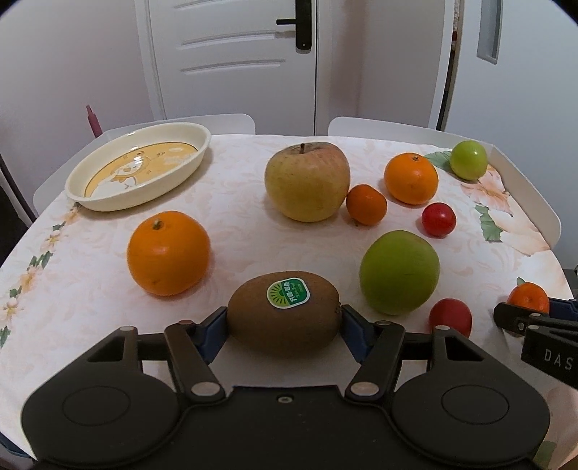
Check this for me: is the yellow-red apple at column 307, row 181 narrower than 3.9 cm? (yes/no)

No.

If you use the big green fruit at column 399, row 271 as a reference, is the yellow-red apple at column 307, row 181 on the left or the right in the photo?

Left.

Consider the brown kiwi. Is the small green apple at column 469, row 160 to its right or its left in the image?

Right.

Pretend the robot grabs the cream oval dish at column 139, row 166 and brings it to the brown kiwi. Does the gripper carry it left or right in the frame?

Right.

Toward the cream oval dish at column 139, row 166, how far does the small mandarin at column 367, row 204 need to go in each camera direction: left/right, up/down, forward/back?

25.9 cm to the left, 7.4 cm up, 9.9 cm forward.

